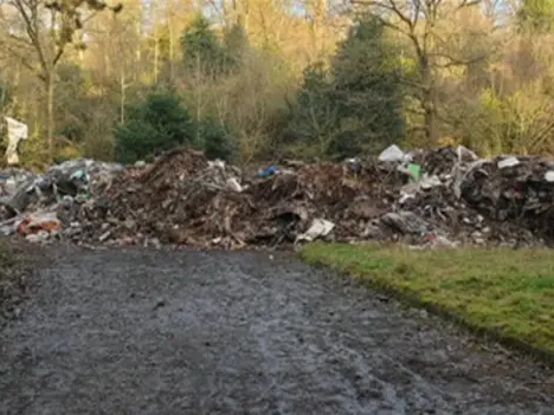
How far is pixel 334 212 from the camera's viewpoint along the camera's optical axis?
17.1m

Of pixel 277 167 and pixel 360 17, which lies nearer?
pixel 277 167

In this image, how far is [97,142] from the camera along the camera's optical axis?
104ft

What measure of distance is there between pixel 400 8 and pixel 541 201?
1427cm

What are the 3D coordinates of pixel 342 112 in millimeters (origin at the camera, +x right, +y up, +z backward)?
(2742, 3951, -28273)

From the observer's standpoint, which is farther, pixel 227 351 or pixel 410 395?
pixel 227 351

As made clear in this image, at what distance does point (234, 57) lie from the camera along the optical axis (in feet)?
111

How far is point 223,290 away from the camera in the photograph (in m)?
10.3

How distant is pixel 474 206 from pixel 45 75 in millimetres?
20419

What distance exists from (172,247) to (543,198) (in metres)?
8.87

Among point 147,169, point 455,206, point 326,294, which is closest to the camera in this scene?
point 326,294

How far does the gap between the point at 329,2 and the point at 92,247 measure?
19.9 meters

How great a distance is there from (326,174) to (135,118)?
12.4m

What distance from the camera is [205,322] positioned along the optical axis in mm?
8002

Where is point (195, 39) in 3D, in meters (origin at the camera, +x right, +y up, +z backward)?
(-4.18, 8.67, -35.14)

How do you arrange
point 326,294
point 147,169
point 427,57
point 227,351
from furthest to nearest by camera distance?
point 427,57, point 147,169, point 326,294, point 227,351

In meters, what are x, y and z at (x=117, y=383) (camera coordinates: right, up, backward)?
(-1.31, -1.45, -5.63)

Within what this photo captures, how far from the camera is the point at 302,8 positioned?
39.8 m

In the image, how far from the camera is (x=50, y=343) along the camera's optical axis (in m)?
7.01

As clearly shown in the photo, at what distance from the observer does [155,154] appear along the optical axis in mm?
26442

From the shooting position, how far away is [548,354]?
608cm

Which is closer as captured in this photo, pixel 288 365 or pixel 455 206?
pixel 288 365

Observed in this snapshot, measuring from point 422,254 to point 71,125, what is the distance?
2465 cm
